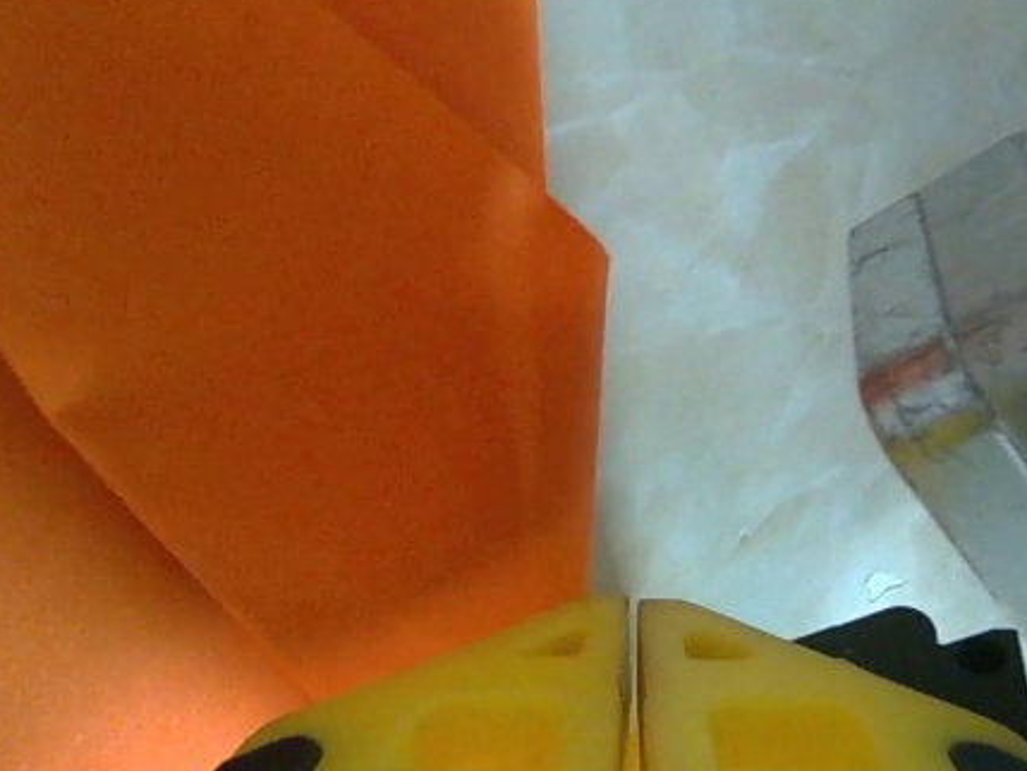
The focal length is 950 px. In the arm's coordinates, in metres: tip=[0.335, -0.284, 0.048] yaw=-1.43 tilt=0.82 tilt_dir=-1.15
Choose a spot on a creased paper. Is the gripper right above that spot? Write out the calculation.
Creased paper: pixel (240, 197)
Going straight down, the gripper lands at: (486, 556)
Gap right in the picture ≈ -0.025 m
Gap up in the picture ≈ 0.045 m
Picture right, in the arm's axes = (cos(yaw), sin(yaw)) = (cos(-1.43), sin(-1.43)) = (0.140, -0.990)
Picture up, in the arm's axes = (-sin(yaw), cos(yaw)) = (0.990, 0.140)
Move = gap right × picture right + gap up × picture up = -0.025 × (0.140, -0.990) + 0.045 × (0.990, 0.140) = (0.041, 0.031) m
Goal = tip + move = (0.335, -0.284) + (0.041, 0.031) = (0.376, -0.253) m
Distance to move = √(0.041² + 0.031²) = 0.051 m
Lined up (within 0.02 m)? 0.051 ≥ 0.02, so no
